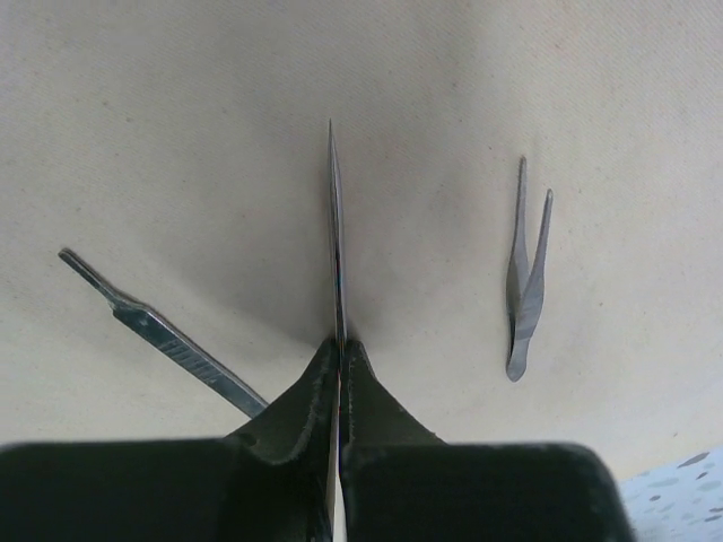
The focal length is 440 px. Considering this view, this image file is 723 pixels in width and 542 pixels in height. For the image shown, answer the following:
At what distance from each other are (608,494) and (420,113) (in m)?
0.09

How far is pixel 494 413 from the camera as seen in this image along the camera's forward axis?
0.19m

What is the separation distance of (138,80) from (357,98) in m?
0.04

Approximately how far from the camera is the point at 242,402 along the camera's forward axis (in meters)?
0.16

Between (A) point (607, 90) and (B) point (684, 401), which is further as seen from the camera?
(B) point (684, 401)

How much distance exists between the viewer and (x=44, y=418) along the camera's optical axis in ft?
0.48

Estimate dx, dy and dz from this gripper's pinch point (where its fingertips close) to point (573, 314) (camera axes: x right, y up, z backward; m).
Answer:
(0.082, 0.010, -0.010)

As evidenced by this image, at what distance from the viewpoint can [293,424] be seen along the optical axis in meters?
0.08

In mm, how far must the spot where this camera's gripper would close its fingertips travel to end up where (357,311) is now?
17

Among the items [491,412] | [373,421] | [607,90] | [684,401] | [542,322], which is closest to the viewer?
[373,421]

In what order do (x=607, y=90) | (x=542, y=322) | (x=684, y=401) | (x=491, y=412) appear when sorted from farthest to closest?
(x=684, y=401)
(x=491, y=412)
(x=542, y=322)
(x=607, y=90)

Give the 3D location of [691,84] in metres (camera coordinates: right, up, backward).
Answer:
(0.080, 0.047, -0.108)

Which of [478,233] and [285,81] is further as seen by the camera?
[478,233]

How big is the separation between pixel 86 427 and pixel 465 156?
0.510 ft

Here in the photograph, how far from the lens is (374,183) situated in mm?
111

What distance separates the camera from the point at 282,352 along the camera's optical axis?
5.72 inches

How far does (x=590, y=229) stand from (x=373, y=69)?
3.28 inches

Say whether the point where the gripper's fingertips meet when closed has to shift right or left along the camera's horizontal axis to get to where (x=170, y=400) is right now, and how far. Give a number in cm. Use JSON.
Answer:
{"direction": "left", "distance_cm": 6.1}

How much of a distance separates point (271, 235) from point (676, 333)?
166 mm

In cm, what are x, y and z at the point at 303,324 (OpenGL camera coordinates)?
(-2.1, -1.6, -13.9)

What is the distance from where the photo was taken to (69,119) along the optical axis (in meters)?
0.09

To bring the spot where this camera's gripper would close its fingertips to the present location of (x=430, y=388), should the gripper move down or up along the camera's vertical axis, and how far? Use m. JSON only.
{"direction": "down", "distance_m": 0.020}

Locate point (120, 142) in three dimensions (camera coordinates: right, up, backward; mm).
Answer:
(-54, 29, -94)

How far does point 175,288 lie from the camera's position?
0.12 m

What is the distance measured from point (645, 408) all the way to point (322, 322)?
0.17 metres

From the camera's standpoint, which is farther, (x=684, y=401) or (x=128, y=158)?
(x=684, y=401)

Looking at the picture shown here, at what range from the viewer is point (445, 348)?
0.16 metres
